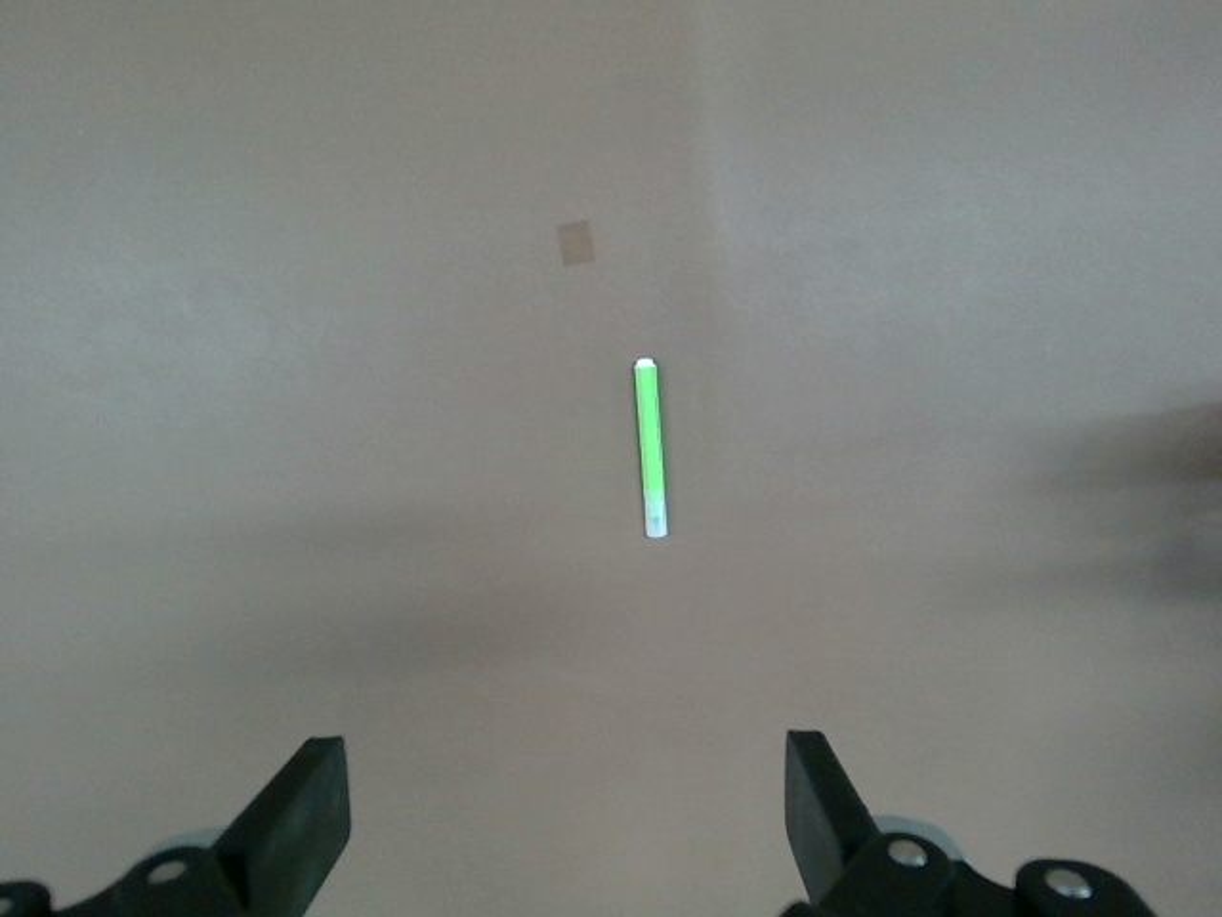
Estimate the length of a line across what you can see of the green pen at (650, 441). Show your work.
Actual size ≈ 13.5 cm
Edge pixels: (645, 358), (657, 537)
Size in the image = sqrt((657 - 645)^2 + (537 - 358)^2) = 179 px
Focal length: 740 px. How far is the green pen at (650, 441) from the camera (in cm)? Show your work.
Depth = focal length * actual size / size in the image = 740 * 13.5 / 179 = 55.8 cm
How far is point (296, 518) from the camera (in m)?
0.569
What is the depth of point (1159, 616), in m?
0.562
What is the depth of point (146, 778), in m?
0.599
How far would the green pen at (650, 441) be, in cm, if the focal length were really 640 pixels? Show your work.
Depth = focal length * actual size / size in the image = 640 * 13.5 / 179 = 48.3 cm
